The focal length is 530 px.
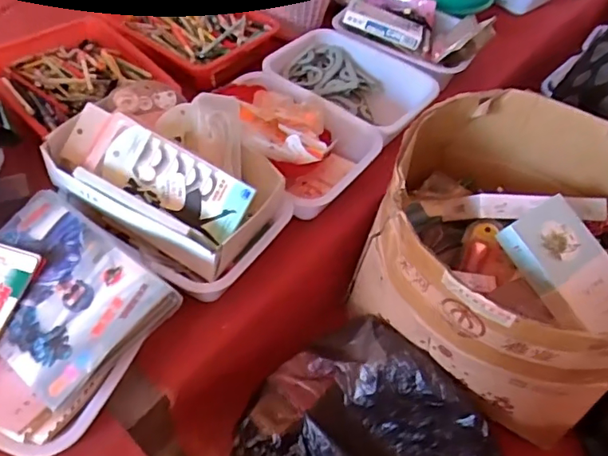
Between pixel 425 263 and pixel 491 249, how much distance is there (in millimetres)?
161

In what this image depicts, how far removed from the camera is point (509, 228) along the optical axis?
677mm

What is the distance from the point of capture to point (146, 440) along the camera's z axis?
0.67 metres

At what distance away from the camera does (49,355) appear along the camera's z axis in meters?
0.56

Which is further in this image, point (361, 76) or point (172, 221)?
point (361, 76)

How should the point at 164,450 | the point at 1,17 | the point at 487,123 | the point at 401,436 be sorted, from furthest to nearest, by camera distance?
1. the point at 1,17
2. the point at 487,123
3. the point at 401,436
4. the point at 164,450

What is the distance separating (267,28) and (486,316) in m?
0.75

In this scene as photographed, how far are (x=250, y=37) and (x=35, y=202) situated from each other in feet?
1.84

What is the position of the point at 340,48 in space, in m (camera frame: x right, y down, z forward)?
(0.072, -0.356, 1.048)

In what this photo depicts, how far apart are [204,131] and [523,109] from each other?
49.1 centimetres

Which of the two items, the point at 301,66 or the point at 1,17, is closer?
the point at 301,66

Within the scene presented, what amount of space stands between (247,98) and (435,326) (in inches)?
19.54

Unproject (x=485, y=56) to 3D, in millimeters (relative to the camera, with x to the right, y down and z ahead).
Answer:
(394, -373, 1149)

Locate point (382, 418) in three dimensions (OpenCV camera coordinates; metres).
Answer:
(0.114, 0.278, 0.770)

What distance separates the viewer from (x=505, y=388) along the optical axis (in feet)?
2.26

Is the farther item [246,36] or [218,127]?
[246,36]

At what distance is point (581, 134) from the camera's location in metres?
0.83

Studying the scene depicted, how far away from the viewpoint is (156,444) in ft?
2.21

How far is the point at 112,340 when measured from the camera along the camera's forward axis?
0.56 m

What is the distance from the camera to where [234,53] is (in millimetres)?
1026

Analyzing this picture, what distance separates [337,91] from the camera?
0.99 metres

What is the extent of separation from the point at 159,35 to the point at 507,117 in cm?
66.0

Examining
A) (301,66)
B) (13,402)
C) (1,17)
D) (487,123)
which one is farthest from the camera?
(1,17)
